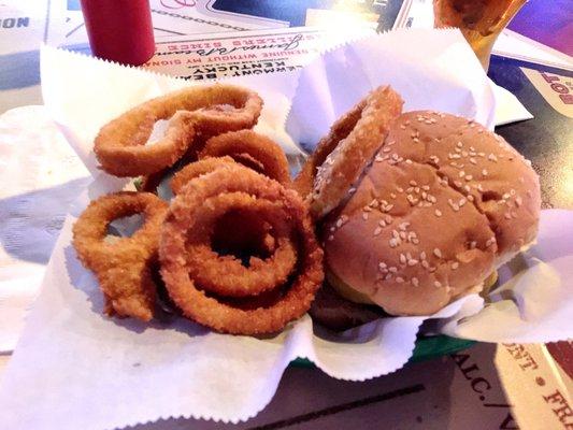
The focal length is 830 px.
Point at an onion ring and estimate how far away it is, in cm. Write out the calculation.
Location: (215, 305)
Edge pixels: (187, 185), (286, 323)
Apparent span = √((286 − 187)² + (323 − 185)²) = 170 px
True span ≈ 7.1 cm
Distance from the camera = focal length × true span / apparent span = 830 × 7.1 / 170 = 34.7 cm
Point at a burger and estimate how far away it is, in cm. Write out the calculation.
Location: (418, 214)
Edge pixels: (313, 306), (513, 149)
Apparent span = √((513 − 313)² + (306 − 149)²) = 254 px
True span ≈ 11.1 cm
Distance from the camera = focal length × true span / apparent span = 830 × 11.1 / 254 = 36.3 cm
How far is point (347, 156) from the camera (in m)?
0.35
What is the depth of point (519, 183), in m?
0.37
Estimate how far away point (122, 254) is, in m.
0.36
